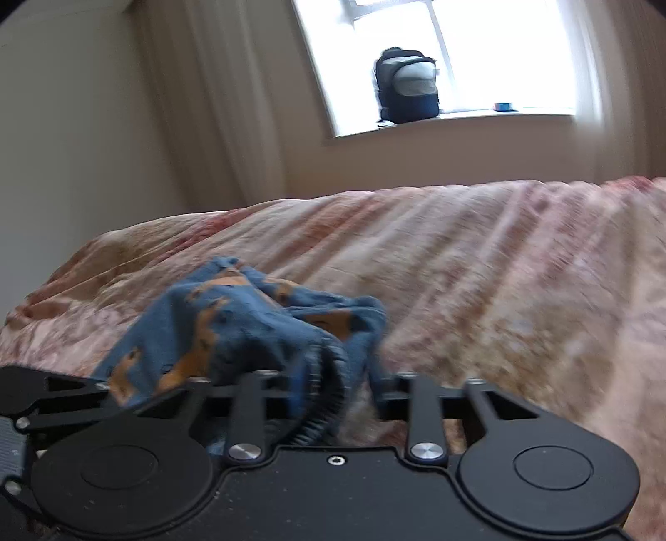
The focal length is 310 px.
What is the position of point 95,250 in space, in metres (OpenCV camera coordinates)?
(-0.616, -0.091, 0.615)

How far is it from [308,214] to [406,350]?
0.269 metres

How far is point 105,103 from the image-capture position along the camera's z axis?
1.542 m

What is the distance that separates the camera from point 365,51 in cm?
181.7

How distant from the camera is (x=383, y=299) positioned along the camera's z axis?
0.230 m

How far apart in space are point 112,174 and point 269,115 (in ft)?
4.166

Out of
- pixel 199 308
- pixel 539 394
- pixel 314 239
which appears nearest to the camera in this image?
pixel 539 394

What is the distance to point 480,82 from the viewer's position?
1521 millimetres

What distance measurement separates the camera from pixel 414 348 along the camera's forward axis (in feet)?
0.602

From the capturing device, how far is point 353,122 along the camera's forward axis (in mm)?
1744

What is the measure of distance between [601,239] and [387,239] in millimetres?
198

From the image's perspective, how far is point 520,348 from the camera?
0.149 metres

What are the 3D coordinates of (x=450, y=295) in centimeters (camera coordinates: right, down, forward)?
(8.1, 0.7, 21.2)

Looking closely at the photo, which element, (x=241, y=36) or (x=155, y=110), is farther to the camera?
(x=155, y=110)

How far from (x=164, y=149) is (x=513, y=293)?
2706mm

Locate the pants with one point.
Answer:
(233, 329)

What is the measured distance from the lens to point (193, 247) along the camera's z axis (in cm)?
44.9

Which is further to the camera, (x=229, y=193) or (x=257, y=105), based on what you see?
(x=229, y=193)

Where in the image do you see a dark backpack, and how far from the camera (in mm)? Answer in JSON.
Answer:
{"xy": [408, 88], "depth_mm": 1367}
